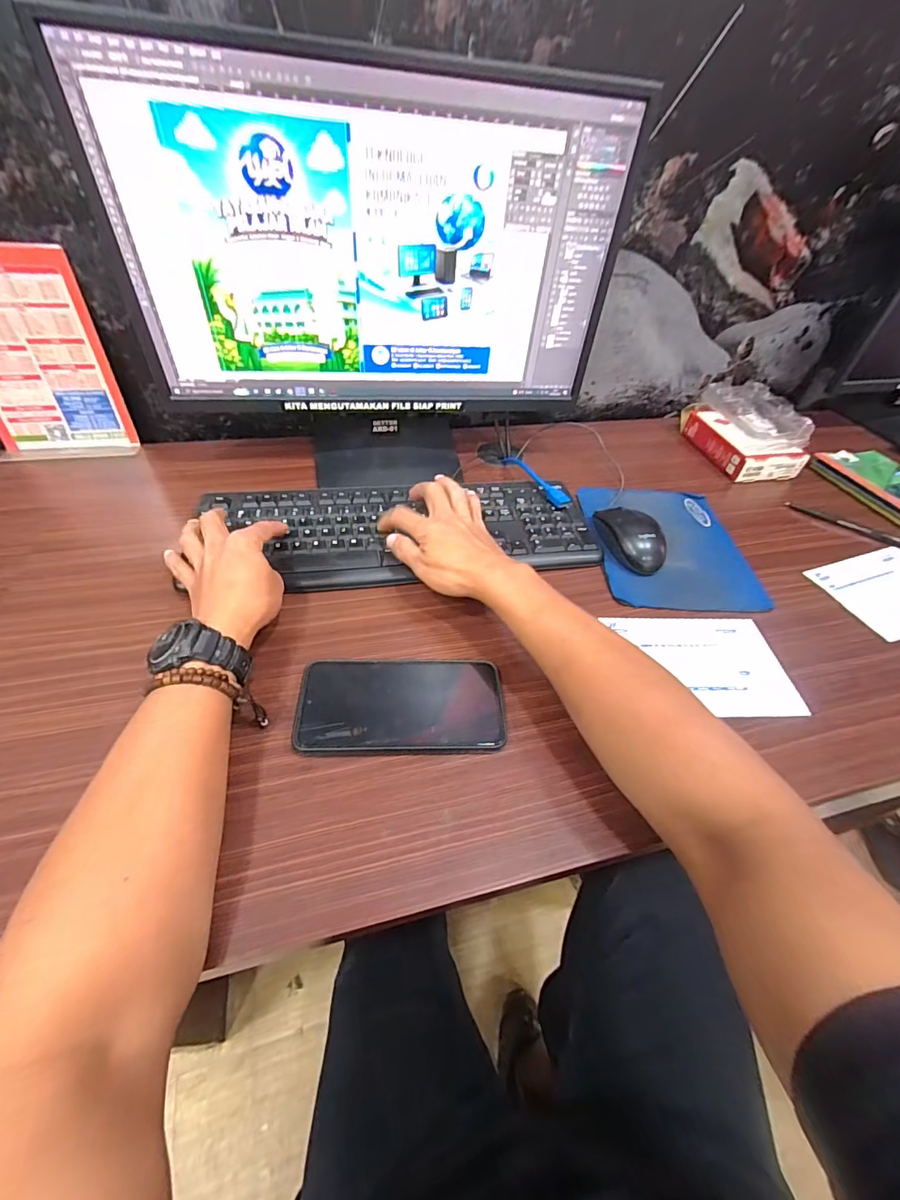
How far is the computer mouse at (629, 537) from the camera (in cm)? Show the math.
Opposite edges: (598, 510), (653, 575)
True span ≈ 9.6 cm
Apparent span = √((653 - 598)² + (575 - 510)²) = 85 px
Focal length ≈ 450 px
Distance from the camera = focal length × true span / apparent span = 450 × 9.6 / 85 = 50.8 cm
